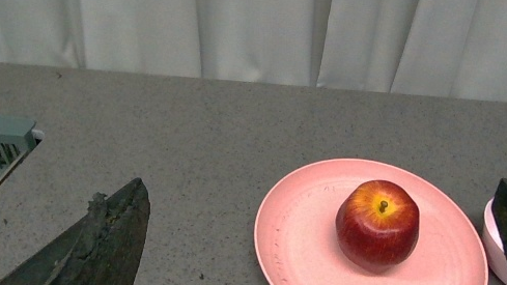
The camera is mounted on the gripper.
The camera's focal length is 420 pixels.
Which direction of camera yaw, left or right, would bring the apple closer to the middle of the image?
=> right
If this photo were placed immediately to the right of another photo, would the apple be closer to the join than to this photo's outer edge?
=> no
